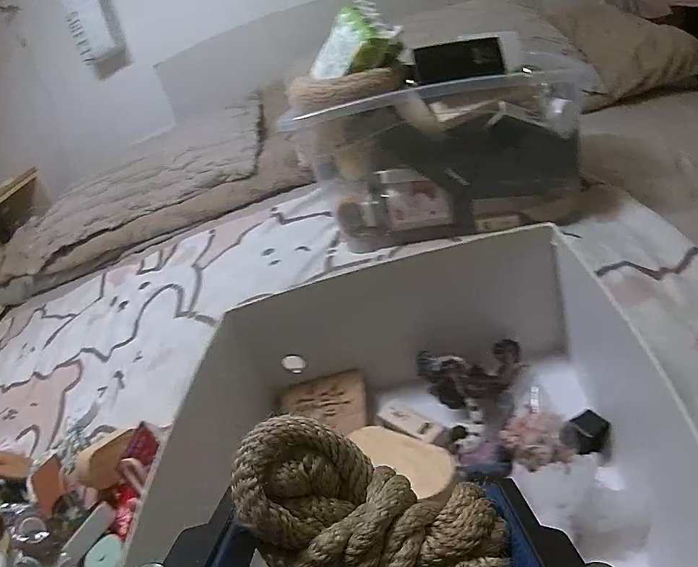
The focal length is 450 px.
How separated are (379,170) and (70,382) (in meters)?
0.56

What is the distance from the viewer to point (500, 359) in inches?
12.79

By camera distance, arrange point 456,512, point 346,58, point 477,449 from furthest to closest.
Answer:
1. point 346,58
2. point 477,449
3. point 456,512

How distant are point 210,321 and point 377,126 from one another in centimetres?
32.9

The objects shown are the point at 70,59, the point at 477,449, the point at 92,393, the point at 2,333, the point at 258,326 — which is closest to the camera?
the point at 477,449

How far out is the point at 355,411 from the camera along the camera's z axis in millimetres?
342

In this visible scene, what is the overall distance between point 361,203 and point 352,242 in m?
0.06

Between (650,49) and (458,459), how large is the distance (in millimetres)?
1071

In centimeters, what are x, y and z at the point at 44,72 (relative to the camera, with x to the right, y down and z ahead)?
(-99.9, -75.8, 112.3)

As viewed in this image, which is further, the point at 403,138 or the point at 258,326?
the point at 403,138

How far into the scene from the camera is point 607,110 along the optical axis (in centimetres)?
80.7

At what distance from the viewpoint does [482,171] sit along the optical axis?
0.52 meters

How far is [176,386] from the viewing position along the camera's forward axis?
0.49 meters

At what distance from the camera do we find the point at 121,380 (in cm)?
54.6

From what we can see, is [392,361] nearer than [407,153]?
Yes

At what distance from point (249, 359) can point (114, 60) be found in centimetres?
129.0

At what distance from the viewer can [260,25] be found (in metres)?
1.14

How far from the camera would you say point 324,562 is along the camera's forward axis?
83 millimetres

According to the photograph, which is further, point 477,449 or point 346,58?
point 346,58

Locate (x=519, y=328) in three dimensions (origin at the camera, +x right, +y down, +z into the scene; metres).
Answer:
(0.135, 0.032, 0.336)

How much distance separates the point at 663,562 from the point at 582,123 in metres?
0.84

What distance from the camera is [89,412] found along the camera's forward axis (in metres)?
0.51

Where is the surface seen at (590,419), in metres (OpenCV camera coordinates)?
(0.157, 0.083, 0.251)
